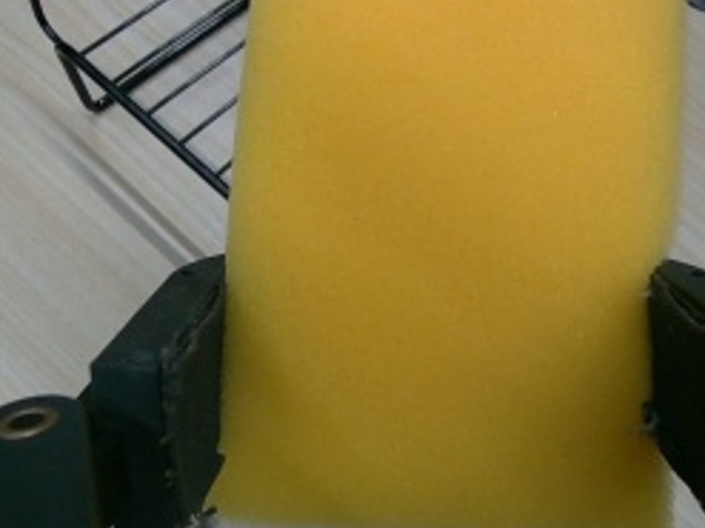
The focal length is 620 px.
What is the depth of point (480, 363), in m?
0.092
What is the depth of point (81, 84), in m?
0.243
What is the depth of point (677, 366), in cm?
8.4
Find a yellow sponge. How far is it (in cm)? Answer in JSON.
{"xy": [452, 201], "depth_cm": 9.2}
